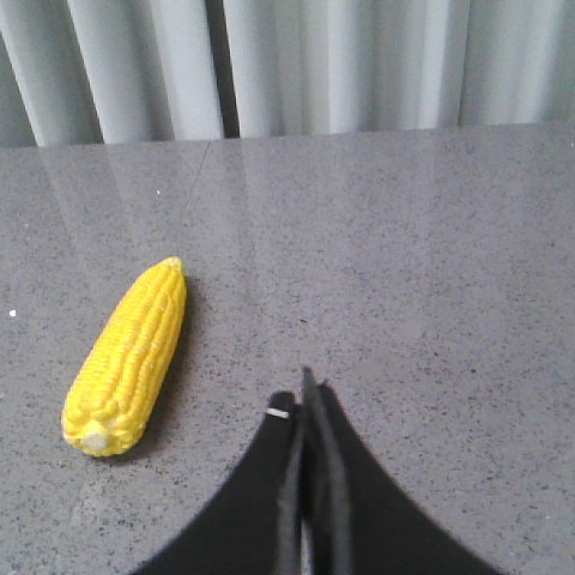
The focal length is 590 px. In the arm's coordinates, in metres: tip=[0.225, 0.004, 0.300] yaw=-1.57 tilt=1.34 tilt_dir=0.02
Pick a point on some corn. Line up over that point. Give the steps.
Corn: at (115, 388)
Going straight down, the gripper lands: below the picture
Error right in the picture ≈ -0.120 m
Error up in the picture ≈ 0.161 m
Picture right, in the arm's axes = (cos(yaw), sin(yaw)) = (cos(-1.57), sin(-1.57)) = (0.001, -1.000)
Picture up, in the arm's axes = (-sin(yaw), cos(yaw)) = (1.000, 0.001)
Move = error right · picture right + error up · picture up = -0.120 · (0.001, -1.000) + 0.161 · (1.000, 0.001) = (0.161, 0.120) m
Target = tip + move = (0.225, 0.004) + (0.161, 0.120) = (0.386, 0.124) m
Length of the move = √(0.161² + 0.120²) = 0.201 m
Lined up to begin with (within 0.02 m)? 0.201 ≥ 0.02, so no
